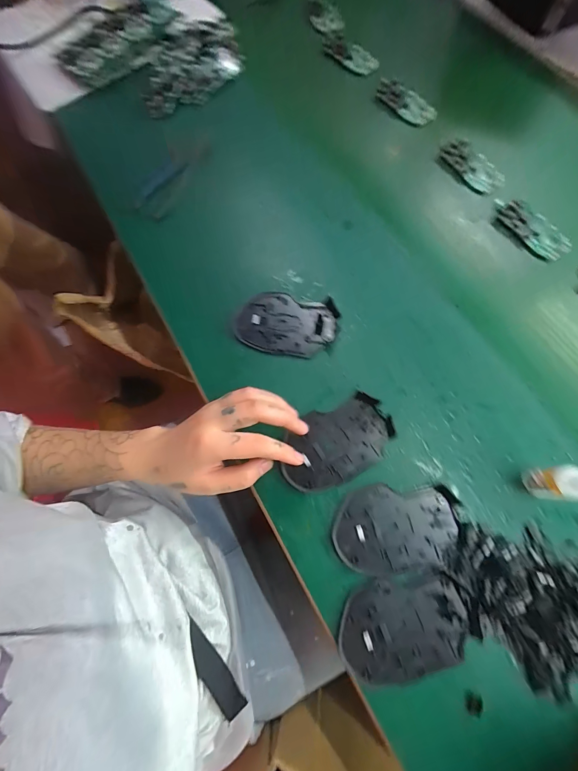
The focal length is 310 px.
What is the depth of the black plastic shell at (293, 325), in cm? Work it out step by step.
Edges: (234, 320), (338, 330)
Real size ≈ 11.8 cm
Size in pixels = sqrt((338 - 234)^2 + (330 - 320)^2) = 104 px
Depth = focal length * real size / size in pixels = 310 * 11.8 / 104 = 35.2 cm
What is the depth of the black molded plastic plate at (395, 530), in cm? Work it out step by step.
Edges: (331, 530), (458, 530)
Real size ≈ 11.7 cm
Size in pixels = 458 - 331 = 127 px
Depth = focal length * real size / size in pixels = 310 * 11.7 / 127 = 28.6 cm
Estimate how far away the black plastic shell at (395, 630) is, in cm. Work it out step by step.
Edges: (338, 630), (468, 630)
Real size ≈ 11.0 cm
Size in pixels = 468 - 338 = 130 px
Depth = focal length * real size / size in pixels = 310 * 11.0 / 130 = 26.2 cm
